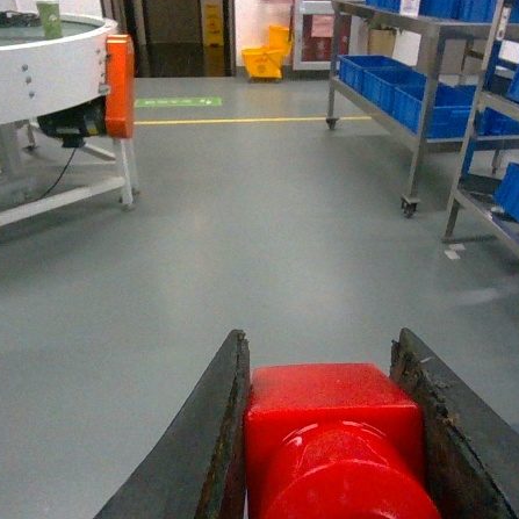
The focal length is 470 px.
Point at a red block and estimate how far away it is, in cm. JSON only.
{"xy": [334, 434], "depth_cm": 7.7}
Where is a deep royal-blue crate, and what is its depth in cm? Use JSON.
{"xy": [381, 83], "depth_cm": 261.8}
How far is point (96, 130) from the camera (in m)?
2.03
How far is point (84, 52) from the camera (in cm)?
182.4
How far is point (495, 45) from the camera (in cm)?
171.0
